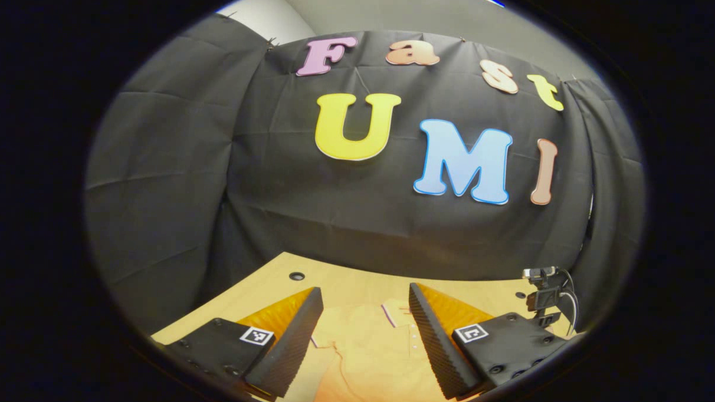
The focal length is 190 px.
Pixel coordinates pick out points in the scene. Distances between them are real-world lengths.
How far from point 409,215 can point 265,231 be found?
2.303ft

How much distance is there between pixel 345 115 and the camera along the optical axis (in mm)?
739

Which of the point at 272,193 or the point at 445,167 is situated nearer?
the point at 445,167

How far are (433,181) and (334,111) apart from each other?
54.1 centimetres

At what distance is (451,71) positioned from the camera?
1.969 ft

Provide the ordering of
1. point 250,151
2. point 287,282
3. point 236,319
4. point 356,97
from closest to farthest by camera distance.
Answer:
point 236,319, point 287,282, point 356,97, point 250,151

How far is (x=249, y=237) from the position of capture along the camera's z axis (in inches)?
35.33

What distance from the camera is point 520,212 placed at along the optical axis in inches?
23.44

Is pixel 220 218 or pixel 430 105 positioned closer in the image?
pixel 430 105

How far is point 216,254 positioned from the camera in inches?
34.36

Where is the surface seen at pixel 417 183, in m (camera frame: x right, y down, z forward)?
(0.225, -0.075, 0.682)

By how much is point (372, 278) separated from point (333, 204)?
1.235ft

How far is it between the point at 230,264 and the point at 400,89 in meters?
1.442

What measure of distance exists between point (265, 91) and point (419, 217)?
1.131 meters

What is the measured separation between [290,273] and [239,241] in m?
0.520

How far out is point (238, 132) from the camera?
0.880 meters

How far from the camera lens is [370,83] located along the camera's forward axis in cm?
70.1

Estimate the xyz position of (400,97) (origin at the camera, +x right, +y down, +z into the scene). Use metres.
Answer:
(0.180, -0.502, 0.677)

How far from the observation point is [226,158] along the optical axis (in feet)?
2.987

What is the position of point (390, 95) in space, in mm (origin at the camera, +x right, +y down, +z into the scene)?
(136, -515, 686)

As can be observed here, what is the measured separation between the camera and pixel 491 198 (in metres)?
0.622

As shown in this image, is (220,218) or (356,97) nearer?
(356,97)

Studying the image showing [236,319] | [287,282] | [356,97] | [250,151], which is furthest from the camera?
[250,151]
